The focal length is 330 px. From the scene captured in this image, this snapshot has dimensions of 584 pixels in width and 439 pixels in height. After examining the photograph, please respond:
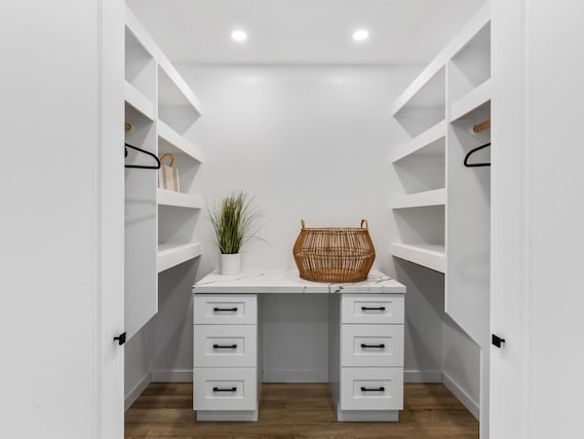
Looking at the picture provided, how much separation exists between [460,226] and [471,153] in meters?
0.35

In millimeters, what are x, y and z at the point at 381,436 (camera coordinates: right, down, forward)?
(512, 1241, 1908)

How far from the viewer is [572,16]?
2.11 feet

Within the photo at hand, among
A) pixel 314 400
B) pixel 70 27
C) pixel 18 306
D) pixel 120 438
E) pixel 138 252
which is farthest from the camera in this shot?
pixel 314 400

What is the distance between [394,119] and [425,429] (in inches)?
82.7

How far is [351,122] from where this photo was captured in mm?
2583

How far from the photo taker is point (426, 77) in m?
1.94

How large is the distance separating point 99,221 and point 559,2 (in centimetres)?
112

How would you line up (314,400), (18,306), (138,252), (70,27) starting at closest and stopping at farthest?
1. (18,306)
2. (70,27)
3. (138,252)
4. (314,400)

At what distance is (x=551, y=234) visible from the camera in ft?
2.26

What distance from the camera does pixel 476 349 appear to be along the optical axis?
7.01ft

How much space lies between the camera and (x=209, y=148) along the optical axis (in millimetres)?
2571

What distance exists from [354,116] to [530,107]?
74.9 inches

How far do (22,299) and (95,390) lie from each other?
0.36 metres

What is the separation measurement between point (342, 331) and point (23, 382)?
5.51ft

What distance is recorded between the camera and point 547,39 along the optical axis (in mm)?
711

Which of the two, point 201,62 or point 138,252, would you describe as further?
point 201,62

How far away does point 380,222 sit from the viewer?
258 centimetres

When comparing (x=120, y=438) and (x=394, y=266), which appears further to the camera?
(x=394, y=266)

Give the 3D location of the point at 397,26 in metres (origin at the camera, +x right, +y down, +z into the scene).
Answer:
(0.65, -1.19, 2.05)

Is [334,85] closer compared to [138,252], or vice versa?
[138,252]

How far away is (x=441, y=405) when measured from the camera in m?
2.22

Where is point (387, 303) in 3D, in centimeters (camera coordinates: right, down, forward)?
(58, 51, 201)
